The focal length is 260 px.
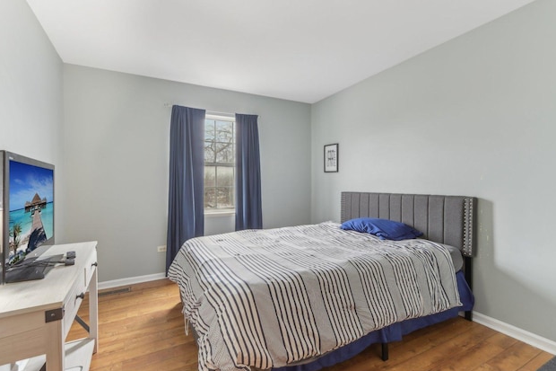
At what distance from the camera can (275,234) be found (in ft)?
9.54

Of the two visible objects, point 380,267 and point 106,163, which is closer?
point 380,267

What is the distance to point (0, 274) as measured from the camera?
119cm

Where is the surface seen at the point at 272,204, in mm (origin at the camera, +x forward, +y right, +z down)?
(4220, -98, 307)

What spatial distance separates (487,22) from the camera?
7.39ft

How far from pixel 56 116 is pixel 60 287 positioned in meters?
2.32

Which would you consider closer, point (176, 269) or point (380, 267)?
point (380, 267)

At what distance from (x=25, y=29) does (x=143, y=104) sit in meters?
1.39

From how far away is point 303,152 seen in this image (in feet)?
14.8

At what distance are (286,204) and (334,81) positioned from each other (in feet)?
6.65

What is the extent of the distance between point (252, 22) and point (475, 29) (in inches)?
79.7

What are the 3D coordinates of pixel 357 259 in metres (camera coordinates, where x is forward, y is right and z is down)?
(1.93, 0.59, 0.55)

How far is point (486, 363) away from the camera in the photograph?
1.81 meters

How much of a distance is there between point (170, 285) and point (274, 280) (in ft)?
7.80

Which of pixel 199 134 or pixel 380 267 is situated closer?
pixel 380 267

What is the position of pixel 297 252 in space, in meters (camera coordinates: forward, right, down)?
(2.18, 0.16, 0.57)

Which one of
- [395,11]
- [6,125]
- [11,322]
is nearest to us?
[11,322]

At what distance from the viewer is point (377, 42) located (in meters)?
2.58

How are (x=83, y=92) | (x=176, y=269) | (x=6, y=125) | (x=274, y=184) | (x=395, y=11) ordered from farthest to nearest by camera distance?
1. (x=274, y=184)
2. (x=83, y=92)
3. (x=176, y=269)
4. (x=395, y=11)
5. (x=6, y=125)

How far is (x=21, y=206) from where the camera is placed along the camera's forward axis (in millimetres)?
1366

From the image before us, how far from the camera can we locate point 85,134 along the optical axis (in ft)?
10.0

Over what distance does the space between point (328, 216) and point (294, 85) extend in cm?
206

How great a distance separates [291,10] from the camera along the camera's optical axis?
2.09 meters
